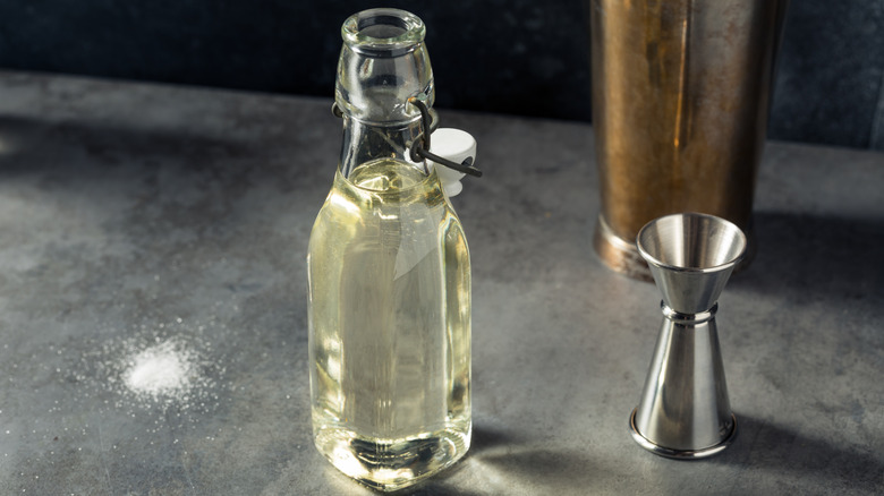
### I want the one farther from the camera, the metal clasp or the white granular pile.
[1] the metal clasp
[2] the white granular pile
[2] the white granular pile

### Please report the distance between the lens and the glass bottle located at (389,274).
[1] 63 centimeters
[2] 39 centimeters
[1] 63 centimeters

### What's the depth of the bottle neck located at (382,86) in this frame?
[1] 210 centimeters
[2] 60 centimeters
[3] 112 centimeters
[2] 60 centimeters

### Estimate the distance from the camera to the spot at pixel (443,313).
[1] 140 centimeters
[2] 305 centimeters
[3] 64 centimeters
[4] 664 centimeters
[3] 64 centimeters

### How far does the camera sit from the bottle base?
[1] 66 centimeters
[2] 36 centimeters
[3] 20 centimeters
[1] 66 centimeters

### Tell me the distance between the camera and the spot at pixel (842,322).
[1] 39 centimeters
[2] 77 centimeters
[2] 77 centimeters

